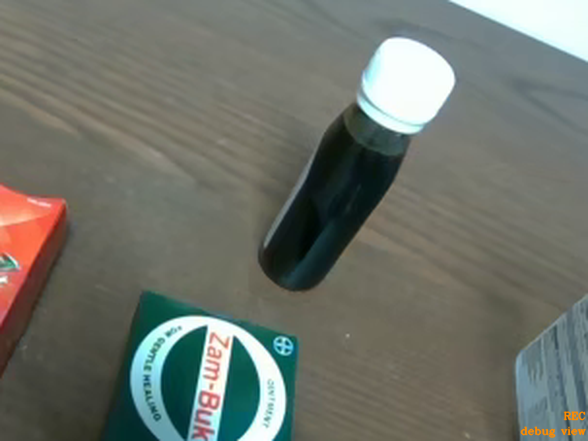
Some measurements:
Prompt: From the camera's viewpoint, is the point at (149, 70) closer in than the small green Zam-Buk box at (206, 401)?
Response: No

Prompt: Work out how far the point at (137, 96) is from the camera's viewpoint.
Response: 33.8 cm

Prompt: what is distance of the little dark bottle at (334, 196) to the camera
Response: 25.1 cm

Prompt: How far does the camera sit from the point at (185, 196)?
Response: 30.2 cm

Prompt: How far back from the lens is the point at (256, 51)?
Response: 41.4 cm

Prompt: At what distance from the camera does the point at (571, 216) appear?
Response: 42.2 cm

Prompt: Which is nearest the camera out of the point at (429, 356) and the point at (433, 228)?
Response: The point at (429, 356)

